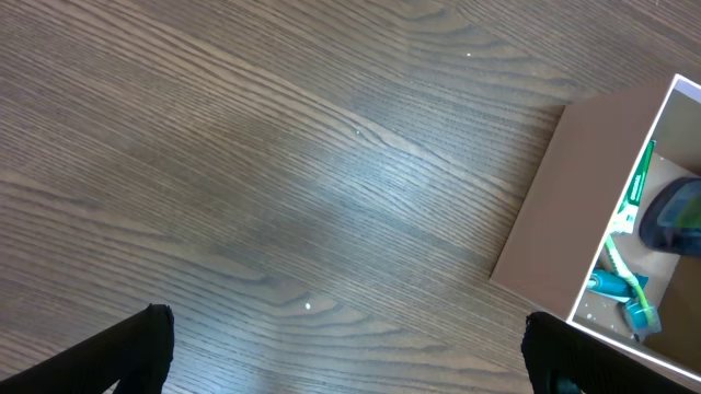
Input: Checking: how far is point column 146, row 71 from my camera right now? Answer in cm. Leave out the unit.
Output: 29
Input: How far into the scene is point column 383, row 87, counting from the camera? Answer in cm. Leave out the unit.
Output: 32
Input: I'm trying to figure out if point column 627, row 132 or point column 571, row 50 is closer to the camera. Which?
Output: point column 627, row 132
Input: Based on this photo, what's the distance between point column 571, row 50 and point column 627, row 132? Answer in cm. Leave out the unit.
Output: 13
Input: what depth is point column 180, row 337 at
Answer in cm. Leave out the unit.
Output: 30
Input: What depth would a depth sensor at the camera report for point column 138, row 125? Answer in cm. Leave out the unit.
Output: 29
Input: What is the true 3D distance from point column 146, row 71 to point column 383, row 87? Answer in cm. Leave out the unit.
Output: 20
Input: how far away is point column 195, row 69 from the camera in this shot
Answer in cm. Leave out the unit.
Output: 30
